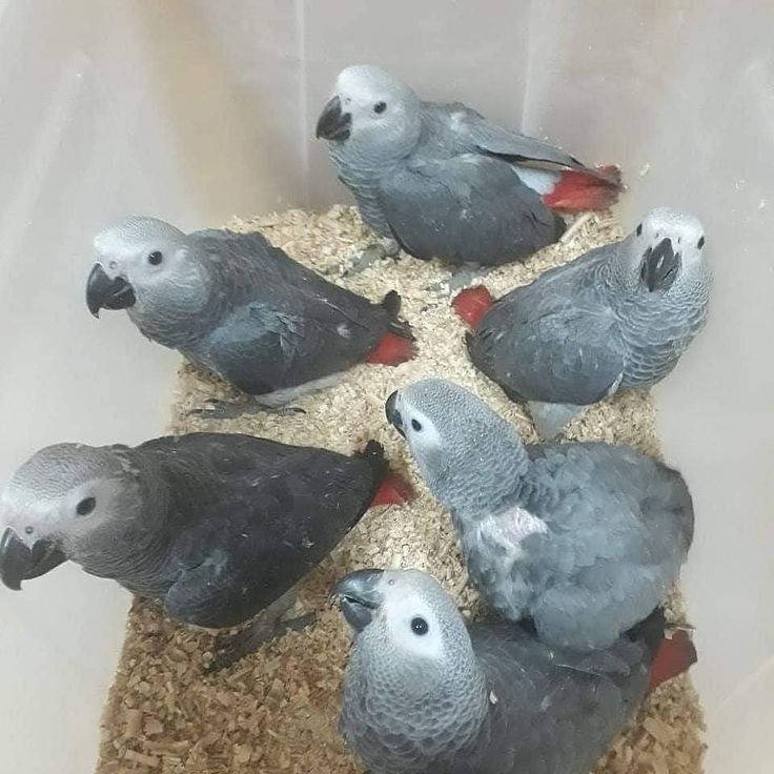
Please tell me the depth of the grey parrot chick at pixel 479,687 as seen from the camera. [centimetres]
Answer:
78.8 centimetres
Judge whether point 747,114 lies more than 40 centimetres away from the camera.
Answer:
yes
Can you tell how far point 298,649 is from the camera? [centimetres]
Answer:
96.9 centimetres
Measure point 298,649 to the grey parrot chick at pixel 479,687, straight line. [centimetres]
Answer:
22.4 centimetres
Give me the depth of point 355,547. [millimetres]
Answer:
1002 millimetres
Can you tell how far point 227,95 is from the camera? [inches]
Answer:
41.8 inches
